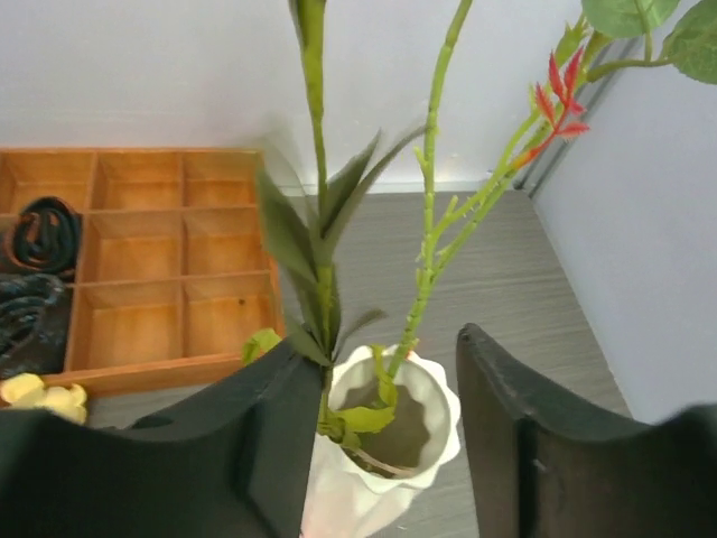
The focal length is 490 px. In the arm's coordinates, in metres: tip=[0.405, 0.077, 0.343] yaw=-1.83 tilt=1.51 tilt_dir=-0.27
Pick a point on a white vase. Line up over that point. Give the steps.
White vase: pixel (355, 501)
Going straight down, the gripper lands at: (352, 430)
Offset right in the picture ≈ 0.007 m
Offset up in the picture ≈ -0.023 m
Picture right, in the arm's axes = (cos(yaw), sin(yaw)) = (cos(-1.83), sin(-1.83)) = (-0.256, -0.967)
Picture up, in the arm's axes = (-sin(yaw), cos(yaw)) = (0.967, -0.256)
Move = offset right · picture right + offset up · picture up = 0.007 · (-0.256, -0.967) + (-0.023) · (0.967, -0.256) = (-0.024, -0.001) m
Target = tip + move = (0.405, 0.077) + (-0.024, -0.001) = (0.381, 0.076) m
Length of the move = √((-0.024)² + (-0.001)²) = 0.024 m
Lined up already (within 0.02 m)? 0.024 ≥ 0.02, so no
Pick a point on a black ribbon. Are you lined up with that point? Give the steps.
Black ribbon: pixel (35, 249)
Going straight down, the gripper lands at: (352, 430)
Offset right in the picture ≈ -0.265 m
Offset up in the picture ≈ 0.187 m
Picture right, in the arm's axes = (cos(yaw), sin(yaw)) = (cos(-1.83), sin(-1.83)) = (-0.256, -0.967)
Picture up, in the arm's axes = (-sin(yaw), cos(yaw)) = (0.967, -0.256)
Move = offset right · picture right + offset up · picture up = -0.265 · (-0.256, -0.967) + 0.187 · (0.967, -0.256) = (0.249, 0.208) m
Target = tip + move = (0.405, 0.077) + (0.249, 0.208) = (0.654, 0.285) m
Length of the move = √(0.249² + 0.208²) = 0.324 m
Lined up (within 0.02 m)? 0.324 ≥ 0.02, so no
